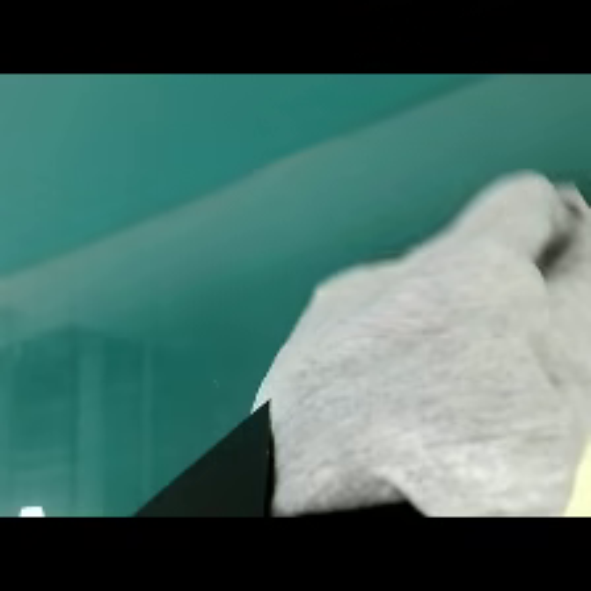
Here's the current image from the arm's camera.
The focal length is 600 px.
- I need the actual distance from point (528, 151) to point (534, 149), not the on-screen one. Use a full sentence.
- The straight-line distance between point (528, 151) and point (534, 149) is 0.003 meters.
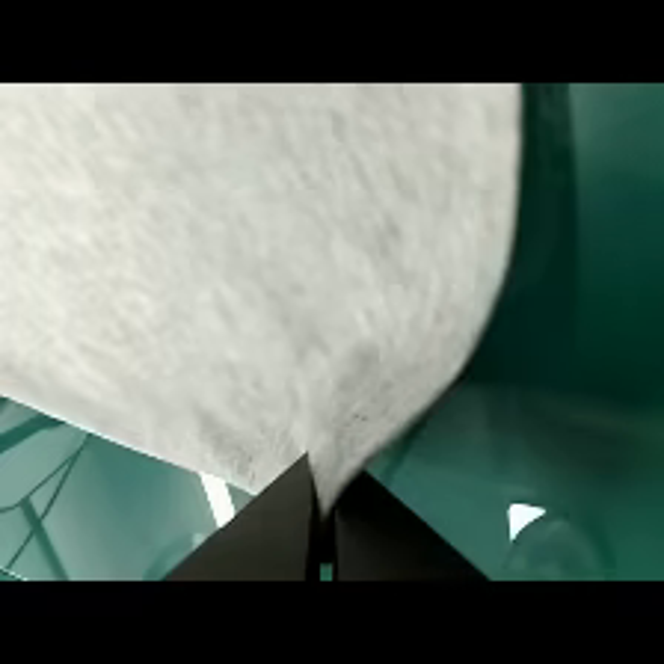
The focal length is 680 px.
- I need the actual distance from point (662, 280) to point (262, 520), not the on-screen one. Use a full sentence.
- The straight-line distance between point (662, 280) and point (262, 520) is 0.085 meters.
